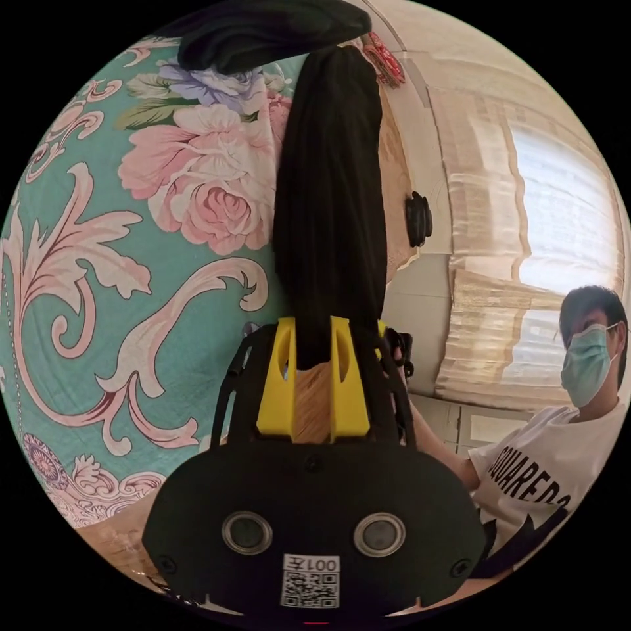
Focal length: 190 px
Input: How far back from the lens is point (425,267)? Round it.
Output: Close to 61 in.
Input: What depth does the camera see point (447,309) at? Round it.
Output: Roughly 62 in.
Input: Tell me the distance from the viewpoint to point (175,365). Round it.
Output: Its depth is about 5 in.
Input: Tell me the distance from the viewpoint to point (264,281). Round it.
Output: It's about 8 in away.
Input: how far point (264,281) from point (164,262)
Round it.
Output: That's roughly 4 in.
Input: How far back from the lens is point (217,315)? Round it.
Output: I'd say 6 in.
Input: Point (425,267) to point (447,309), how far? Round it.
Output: It's about 19 in.
